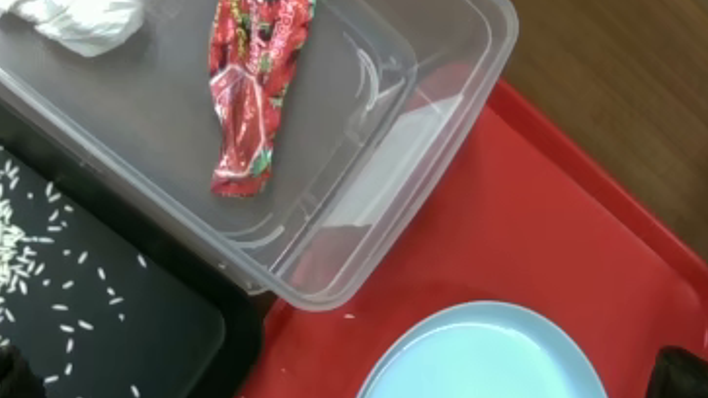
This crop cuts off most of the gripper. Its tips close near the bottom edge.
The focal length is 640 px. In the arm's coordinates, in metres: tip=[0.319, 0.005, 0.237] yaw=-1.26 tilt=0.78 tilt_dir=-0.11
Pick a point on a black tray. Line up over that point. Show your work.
Black tray: at (180, 350)
Spot straight below the gripper: (158, 330)
Gap right in the picture ≈ 0.012 m
Gap up in the picture ≈ -0.009 m
Picture right, in the arm's axes = (cos(yaw), sin(yaw)) = (cos(-1.26), sin(-1.26)) = (0.306, -0.952)
Picture up, in the arm's axes = (-sin(yaw), cos(yaw)) = (0.952, 0.306)
Move = gap right * picture right + gap up * picture up = 0.012 * (0.306, -0.952) + (-0.009) * (0.952, 0.306) = (-0.005, -0.014) m
New position = tip + move = (0.319, 0.005) + (-0.005, -0.014) = (0.314, -0.009) m
Length of the move = sqrt((-0.005)^2 + (-0.014)^2) = 0.015 m
Lined up to begin with (within 0.02 m)? 0.015 < 0.02, so yes
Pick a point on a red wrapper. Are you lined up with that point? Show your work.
Red wrapper: at (268, 0)
Spot straight below the gripper: (158, 330)
Gap right in the picture ≈ 0.046 m
Gap up in the picture ≈ 0.183 m
Picture right, in the arm's axes = (cos(yaw), sin(yaw)) = (cos(-1.26), sin(-1.26)) = (0.306, -0.952)
Picture up, in the arm's axes = (-sin(yaw), cos(yaw)) = (0.952, 0.306)
Move = gap right * picture right + gap up * picture up = 0.046 * (0.306, -0.952) + 0.183 * (0.952, 0.306) = (0.188, 0.012) m
New position = tip + move = (0.319, 0.005) + (0.188, 0.012) = (0.507, 0.017) m
Length of the move = sqrt(0.188^2 + 0.012^2) = 0.188 m
Lined up (within 0.02 m)? 0.188 >= 0.02, so no
